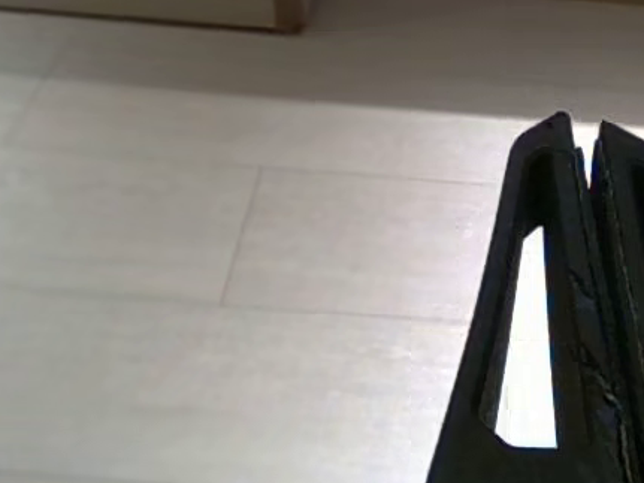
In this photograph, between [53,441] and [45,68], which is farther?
[45,68]

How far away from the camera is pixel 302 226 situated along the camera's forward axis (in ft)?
3.46

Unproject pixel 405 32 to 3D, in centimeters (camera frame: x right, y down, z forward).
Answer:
(11.3, -27.9, 127.7)

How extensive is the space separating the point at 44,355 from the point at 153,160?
26.7 centimetres

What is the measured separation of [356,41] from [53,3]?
0.39 m

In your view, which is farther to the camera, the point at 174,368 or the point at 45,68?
the point at 45,68

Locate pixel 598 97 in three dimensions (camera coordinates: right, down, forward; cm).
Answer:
(34.6, -18.0, 116.6)

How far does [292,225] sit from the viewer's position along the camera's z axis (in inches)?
41.69

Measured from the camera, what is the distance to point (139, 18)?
131.0 centimetres

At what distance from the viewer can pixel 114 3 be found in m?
1.29

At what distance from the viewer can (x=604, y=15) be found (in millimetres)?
1287

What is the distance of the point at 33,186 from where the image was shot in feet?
3.66

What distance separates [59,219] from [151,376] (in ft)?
0.77

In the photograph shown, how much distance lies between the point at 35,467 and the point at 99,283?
0.659 ft

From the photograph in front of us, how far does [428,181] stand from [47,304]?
410 mm

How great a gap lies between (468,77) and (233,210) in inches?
13.88

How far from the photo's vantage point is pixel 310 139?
1.15 m

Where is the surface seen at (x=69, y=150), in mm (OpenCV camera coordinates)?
(-275, -105, 1151)

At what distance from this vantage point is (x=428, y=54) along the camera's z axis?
4.089 feet

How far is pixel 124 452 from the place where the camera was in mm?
888
